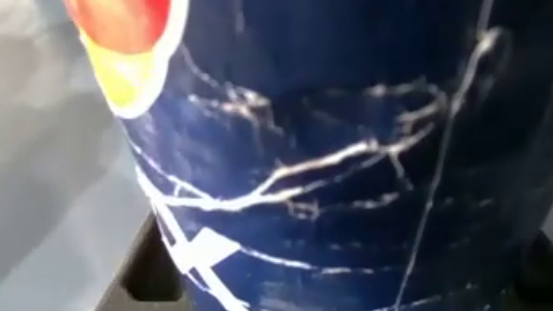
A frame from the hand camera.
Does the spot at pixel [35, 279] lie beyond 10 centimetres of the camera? yes
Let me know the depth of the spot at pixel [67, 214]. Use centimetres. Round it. roughly 24 centimetres
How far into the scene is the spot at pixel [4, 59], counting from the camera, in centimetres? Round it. roughly 30 centimetres
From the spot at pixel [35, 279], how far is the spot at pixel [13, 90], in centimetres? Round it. roughly 11 centimetres
